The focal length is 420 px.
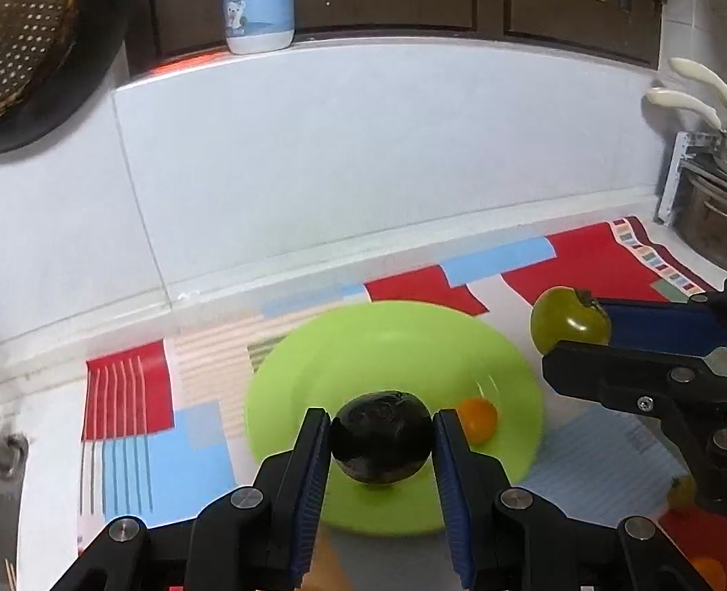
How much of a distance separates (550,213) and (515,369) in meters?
0.257

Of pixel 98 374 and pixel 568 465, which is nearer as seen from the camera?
pixel 568 465

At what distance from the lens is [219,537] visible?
0.066m

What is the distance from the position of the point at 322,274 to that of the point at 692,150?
1.952 ft

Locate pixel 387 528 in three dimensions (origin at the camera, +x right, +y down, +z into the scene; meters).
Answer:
(0.013, 0.132, 0.211)

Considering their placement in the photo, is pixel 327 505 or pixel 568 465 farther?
pixel 568 465

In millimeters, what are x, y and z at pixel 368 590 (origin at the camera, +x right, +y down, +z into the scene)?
(1, 167, 194)

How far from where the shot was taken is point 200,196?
32.6 centimetres

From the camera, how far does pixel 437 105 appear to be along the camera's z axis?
14.16 inches

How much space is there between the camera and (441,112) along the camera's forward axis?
1.197 feet

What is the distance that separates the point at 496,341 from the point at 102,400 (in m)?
0.345

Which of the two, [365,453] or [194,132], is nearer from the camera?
[365,453]

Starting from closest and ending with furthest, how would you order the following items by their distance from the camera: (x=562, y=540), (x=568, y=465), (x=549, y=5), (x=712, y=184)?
(x=562, y=540), (x=568, y=465), (x=549, y=5), (x=712, y=184)

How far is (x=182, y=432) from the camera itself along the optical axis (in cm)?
29.4

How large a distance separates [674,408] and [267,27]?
35.0 centimetres

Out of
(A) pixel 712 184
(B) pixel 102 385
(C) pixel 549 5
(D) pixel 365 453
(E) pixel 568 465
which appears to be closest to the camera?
(D) pixel 365 453

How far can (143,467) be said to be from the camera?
263 mm

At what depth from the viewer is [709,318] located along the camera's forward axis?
0.102 metres

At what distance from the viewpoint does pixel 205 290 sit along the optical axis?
37.3cm

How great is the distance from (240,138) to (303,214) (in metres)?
0.093

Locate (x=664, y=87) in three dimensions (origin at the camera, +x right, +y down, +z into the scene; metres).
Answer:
(0.433, -0.312, 0.434)

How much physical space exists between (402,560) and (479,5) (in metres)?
0.521

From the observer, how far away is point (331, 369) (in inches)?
13.16
